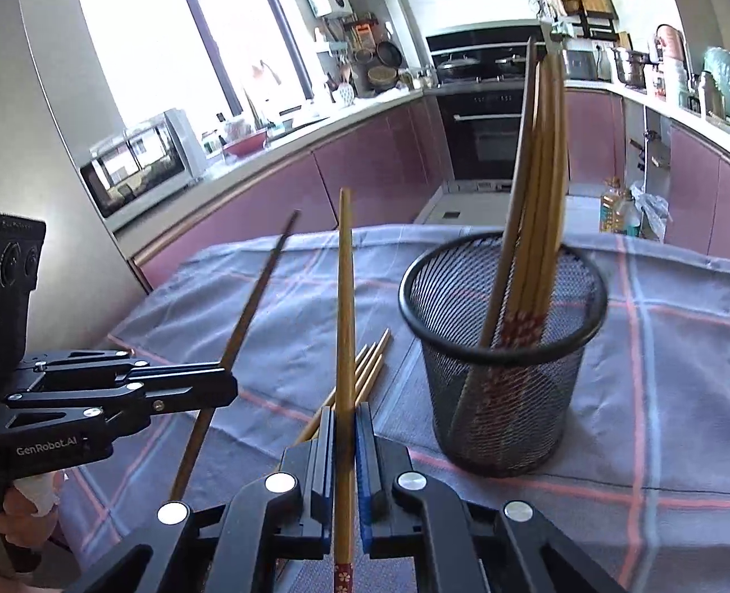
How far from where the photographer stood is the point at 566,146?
13.4 centimetres

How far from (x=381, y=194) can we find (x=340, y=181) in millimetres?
362

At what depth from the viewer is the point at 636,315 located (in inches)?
7.85

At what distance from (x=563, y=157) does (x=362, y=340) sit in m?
0.19

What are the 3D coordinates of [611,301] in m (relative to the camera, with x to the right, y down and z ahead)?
(0.192, -0.002, 0.218)

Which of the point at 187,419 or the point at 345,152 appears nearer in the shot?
the point at 187,419

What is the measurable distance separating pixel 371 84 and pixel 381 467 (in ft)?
9.24

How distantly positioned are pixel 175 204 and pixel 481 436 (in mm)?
784

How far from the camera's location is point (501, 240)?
163 millimetres

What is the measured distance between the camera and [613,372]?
176mm

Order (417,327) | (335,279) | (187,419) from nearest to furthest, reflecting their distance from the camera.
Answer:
(417,327) < (187,419) < (335,279)

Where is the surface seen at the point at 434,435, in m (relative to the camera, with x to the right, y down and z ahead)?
(0.042, 0.080, 0.187)

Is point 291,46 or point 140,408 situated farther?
point 291,46

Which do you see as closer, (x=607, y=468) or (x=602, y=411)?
(x=607, y=468)

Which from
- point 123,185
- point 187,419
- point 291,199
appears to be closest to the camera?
point 187,419

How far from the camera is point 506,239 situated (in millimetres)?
151

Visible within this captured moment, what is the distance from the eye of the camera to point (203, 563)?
5.5cm

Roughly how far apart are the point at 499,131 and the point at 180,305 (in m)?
2.21

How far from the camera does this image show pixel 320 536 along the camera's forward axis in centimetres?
6.0

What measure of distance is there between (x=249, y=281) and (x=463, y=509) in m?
0.39

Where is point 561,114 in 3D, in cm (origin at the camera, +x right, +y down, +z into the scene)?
(9.6, -9.1, 13.1)

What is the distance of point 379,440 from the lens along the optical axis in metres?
0.10

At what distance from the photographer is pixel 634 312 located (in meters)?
0.20
